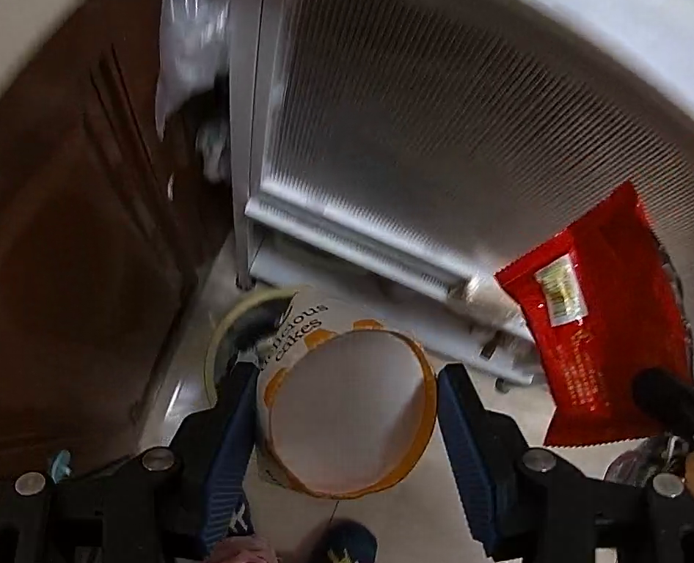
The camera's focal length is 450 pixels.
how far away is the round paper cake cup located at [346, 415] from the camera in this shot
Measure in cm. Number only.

11.0

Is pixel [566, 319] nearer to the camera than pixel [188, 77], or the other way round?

pixel [566, 319]

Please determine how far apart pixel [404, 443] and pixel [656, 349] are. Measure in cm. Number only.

10.5

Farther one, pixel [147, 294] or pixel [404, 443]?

pixel [147, 294]

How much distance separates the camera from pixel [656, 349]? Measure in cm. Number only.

14.0

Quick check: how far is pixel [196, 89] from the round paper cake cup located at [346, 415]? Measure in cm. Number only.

22.2

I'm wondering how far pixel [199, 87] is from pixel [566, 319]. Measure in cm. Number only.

23.6

